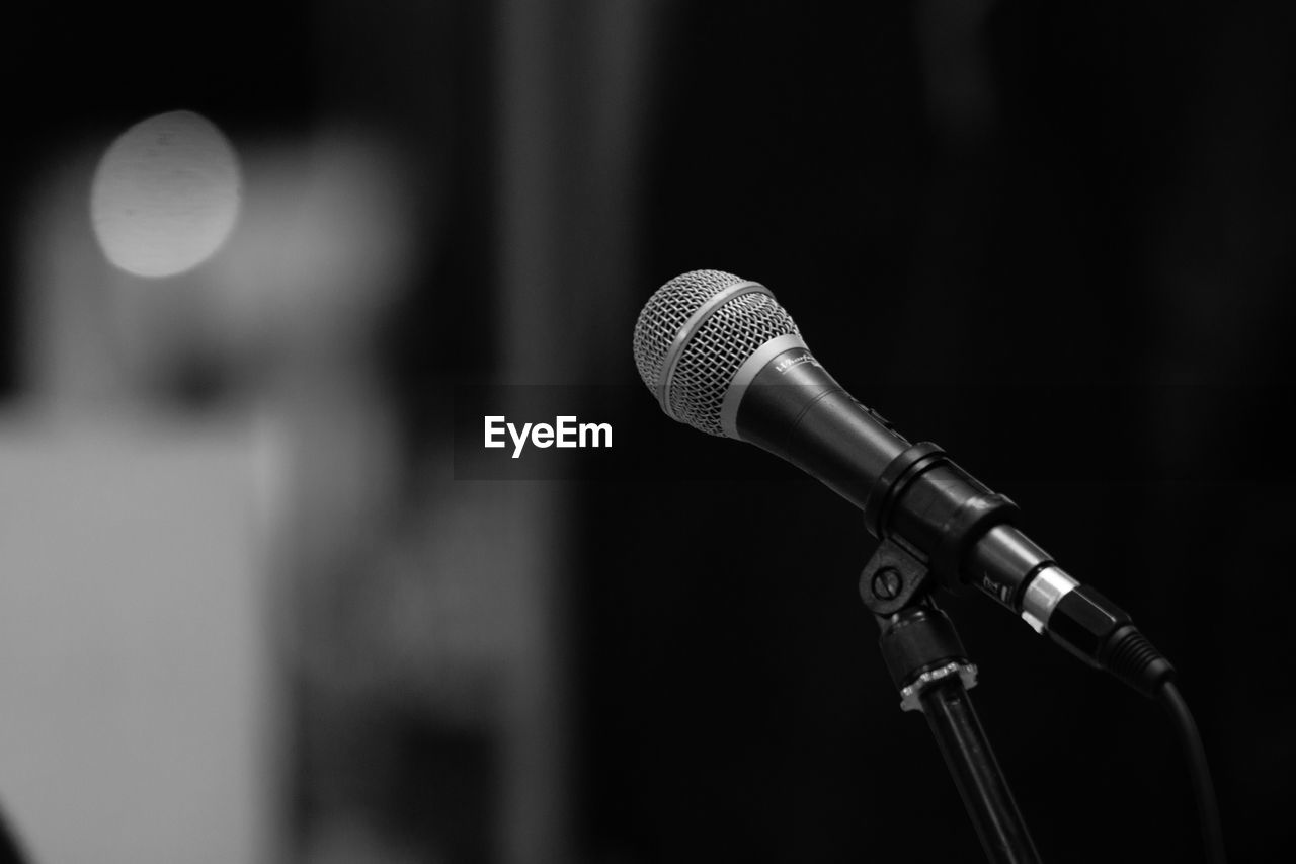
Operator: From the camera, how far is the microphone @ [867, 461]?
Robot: The microphone @ [867, 461] sits about 591 mm away.
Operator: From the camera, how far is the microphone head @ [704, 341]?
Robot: The microphone head @ [704, 341] sits about 634 mm away.
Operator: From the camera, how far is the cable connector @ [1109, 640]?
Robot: The cable connector @ [1109, 640] sits about 536 mm away.
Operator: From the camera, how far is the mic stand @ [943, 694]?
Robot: The mic stand @ [943, 694] sits about 569 mm away.
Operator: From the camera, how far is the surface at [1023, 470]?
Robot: The surface at [1023, 470] sits about 890 mm away.
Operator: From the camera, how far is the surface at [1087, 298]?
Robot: The surface at [1087, 298] sits about 895 mm away.
